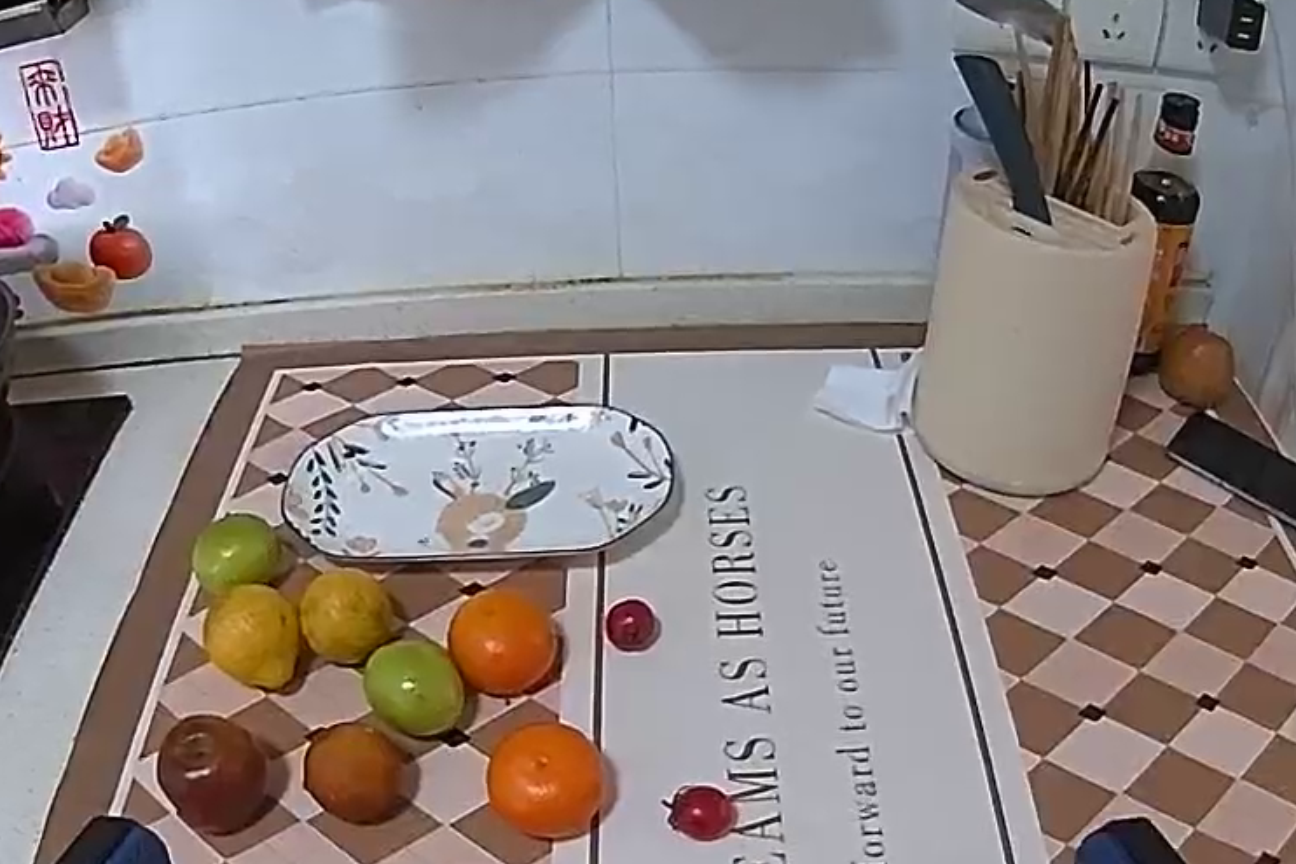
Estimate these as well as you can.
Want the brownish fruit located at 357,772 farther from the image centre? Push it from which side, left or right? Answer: right
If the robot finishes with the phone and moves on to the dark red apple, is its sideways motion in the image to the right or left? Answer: left
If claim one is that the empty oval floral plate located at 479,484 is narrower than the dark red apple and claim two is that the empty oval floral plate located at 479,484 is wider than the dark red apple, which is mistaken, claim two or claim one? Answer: claim one
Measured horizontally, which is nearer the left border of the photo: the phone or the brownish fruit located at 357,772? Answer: the brownish fruit
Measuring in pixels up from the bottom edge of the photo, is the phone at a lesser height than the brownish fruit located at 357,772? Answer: no
